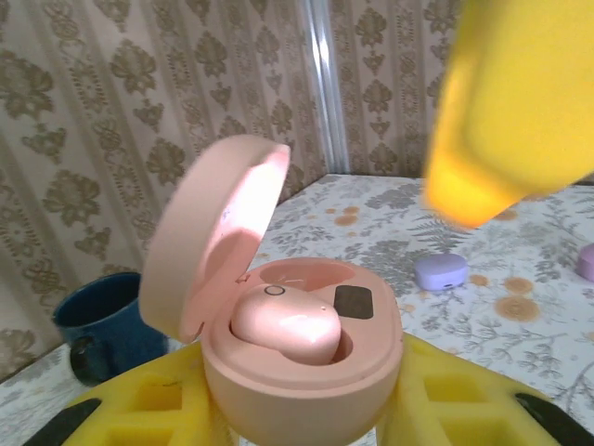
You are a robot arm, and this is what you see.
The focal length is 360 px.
Question: The lilac case at column 442, row 271 stays where it is. Does the blue mug need to be moved left or right to reach it?
Answer: right

Question: Is the width of the lilac case at column 442, row 271 too great for fingers that open to 3 centimeters?
Answer: yes

Question: in the frame, does the dark rectangle sit left or right of the blue mug?
Answer: right

Question: Horizontally in the image, is the pink charging case at column 297, row 401 on the left or the right of the lilac case at column 442, row 271?
Answer: left

Question: Tell me whether the pink charging case at column 297, row 401 has to head closer to the camera or farther from the camera to reach the lilac case at column 442, row 271.
Answer: farther

Question: Tell me whether the pink charging case at column 297, row 401 has to head closer to the camera or farther from the camera to reach the blue mug.
Answer: farther

Question: quick depth q: does the dark rectangle need to go farther from the cam or closer to the cam to get to the blue mug?
Answer: farther

